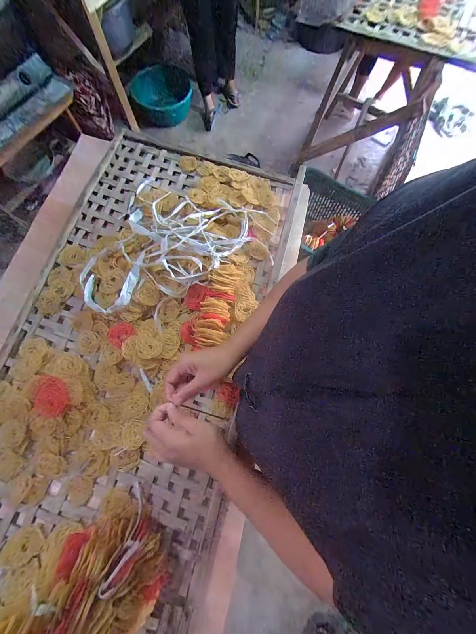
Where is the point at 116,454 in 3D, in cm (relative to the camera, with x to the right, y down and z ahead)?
(-26.6, 29.9, 53.0)

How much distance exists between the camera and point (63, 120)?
1.267 meters

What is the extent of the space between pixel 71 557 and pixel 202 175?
896mm

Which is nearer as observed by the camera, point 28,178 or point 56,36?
point 56,36

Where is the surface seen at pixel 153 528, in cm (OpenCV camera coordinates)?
(-17.1, 42.8, 49.2)

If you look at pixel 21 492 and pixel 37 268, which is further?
pixel 37 268

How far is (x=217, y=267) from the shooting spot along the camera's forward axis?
1.985 feet

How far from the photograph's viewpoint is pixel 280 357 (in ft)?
1.262

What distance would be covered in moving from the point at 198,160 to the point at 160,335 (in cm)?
55.0

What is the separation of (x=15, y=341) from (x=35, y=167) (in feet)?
4.382

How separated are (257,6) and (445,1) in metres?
1.440

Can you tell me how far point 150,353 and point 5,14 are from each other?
4.685 ft

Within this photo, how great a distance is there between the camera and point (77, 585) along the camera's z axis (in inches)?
13.75

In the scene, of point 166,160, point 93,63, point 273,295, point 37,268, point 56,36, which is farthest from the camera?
point 93,63

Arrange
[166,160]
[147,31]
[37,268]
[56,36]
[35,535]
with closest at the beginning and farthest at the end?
1. [35,535]
2. [37,268]
3. [166,160]
4. [56,36]
5. [147,31]

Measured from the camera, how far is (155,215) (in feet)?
2.142

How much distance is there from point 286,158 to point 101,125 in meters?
1.099

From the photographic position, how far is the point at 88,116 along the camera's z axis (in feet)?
4.267

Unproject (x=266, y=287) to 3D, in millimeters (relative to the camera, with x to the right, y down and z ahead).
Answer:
(75, -79, 645)

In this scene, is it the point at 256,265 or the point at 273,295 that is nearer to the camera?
the point at 273,295

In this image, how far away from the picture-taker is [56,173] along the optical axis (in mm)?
1465

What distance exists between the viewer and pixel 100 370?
22.36 inches

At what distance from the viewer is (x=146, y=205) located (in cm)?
68.3
